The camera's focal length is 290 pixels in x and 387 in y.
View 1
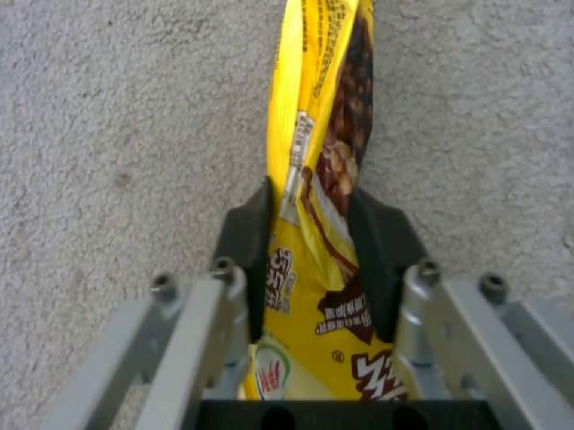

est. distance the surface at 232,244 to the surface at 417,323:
58 mm
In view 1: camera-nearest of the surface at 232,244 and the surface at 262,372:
the surface at 232,244
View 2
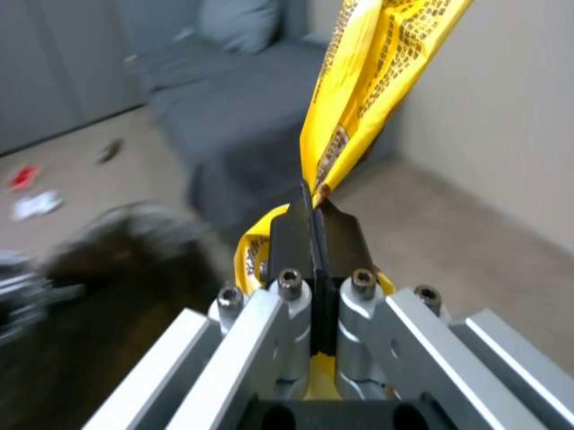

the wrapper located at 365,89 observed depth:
124 mm
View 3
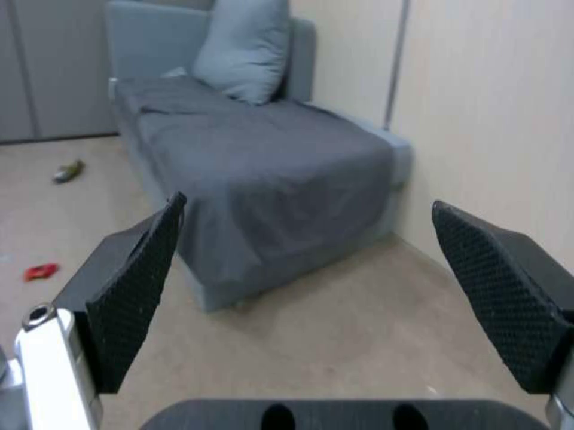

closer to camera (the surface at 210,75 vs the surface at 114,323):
the surface at 114,323
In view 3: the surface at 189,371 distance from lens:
646 mm
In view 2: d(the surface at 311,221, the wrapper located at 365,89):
48 mm
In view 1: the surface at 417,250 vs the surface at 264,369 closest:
the surface at 417,250
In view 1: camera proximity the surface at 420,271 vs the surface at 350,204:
the surface at 420,271
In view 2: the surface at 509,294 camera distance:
626 mm
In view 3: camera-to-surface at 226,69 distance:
1251 mm
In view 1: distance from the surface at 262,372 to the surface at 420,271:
67 mm
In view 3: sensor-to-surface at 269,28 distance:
1217 mm
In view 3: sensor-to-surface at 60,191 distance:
1124 mm
